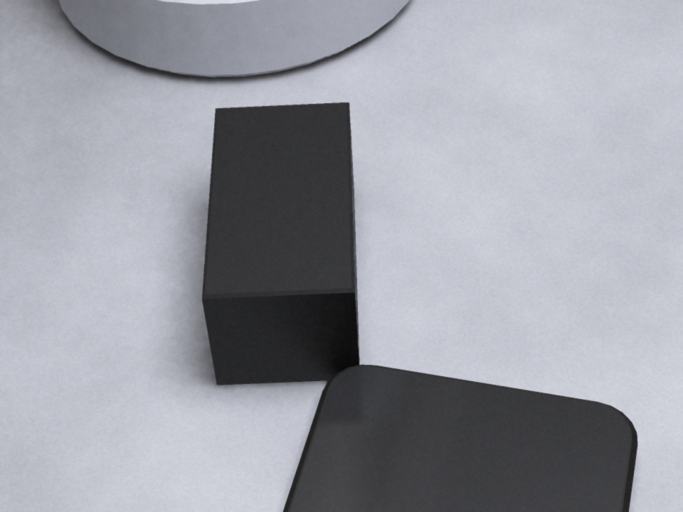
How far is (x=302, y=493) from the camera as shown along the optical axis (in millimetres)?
331

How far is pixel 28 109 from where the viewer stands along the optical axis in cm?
44.5

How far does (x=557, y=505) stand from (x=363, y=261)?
9.7cm

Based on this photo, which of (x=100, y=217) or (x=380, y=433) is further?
(x=100, y=217)

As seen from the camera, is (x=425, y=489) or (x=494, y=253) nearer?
(x=425, y=489)

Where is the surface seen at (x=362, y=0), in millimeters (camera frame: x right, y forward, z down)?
(7, 445, -80)

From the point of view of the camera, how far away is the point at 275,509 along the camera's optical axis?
0.338 metres

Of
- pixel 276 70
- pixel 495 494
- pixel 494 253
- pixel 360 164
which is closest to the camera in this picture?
pixel 495 494

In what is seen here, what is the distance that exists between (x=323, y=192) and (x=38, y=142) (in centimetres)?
11.4

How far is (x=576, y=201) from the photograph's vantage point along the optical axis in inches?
15.98

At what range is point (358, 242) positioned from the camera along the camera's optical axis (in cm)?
39.9

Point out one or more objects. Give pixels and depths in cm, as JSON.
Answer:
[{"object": "box", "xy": [281, 244], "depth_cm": 35.1}]

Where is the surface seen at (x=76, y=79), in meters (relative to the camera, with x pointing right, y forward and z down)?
(-0.084, 0.455, -0.056)

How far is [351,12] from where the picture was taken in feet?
1.460

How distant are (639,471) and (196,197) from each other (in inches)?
5.95

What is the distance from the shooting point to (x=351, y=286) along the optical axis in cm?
34.0

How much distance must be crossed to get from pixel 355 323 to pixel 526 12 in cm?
16.4

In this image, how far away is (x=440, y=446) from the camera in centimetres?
33.9
